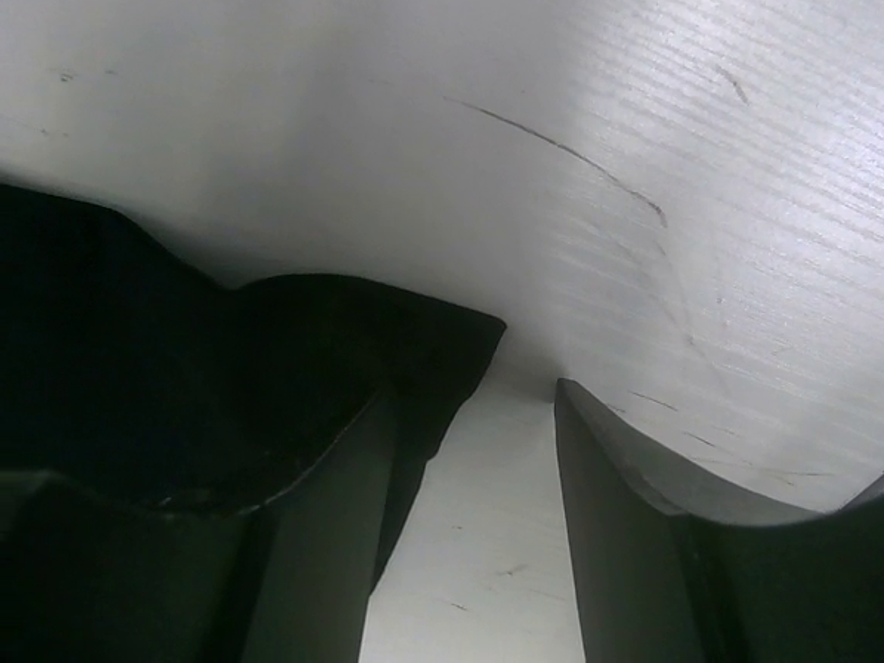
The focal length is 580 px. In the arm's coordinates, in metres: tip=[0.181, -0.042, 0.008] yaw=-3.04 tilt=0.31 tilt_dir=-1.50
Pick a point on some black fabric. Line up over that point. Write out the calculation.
Black fabric: at (153, 381)
Spot straight below the gripper: (469, 384)
Offset right in the picture ≈ -0.074 m
Offset up in the picture ≈ 0.011 m
Picture right, in the arm's axes = (cos(yaw), sin(yaw)) = (cos(-3.04), sin(-3.04)) = (-0.995, -0.101)
Picture up, in the arm's axes = (-sin(yaw), cos(yaw)) = (0.101, -0.995)
Move = offset right * picture right + offset up * picture up = -0.074 * (-0.995, -0.101) + 0.011 * (0.101, -0.995) = (0.075, -0.003) m
Target = tip + move = (0.181, -0.042) + (0.075, -0.003) = (0.256, -0.045) m
Length of the move = sqrt(0.075^2 + (-0.003)^2) = 0.075 m
Lined up before moving (within 0.02 m)? 0.075 >= 0.02, so no
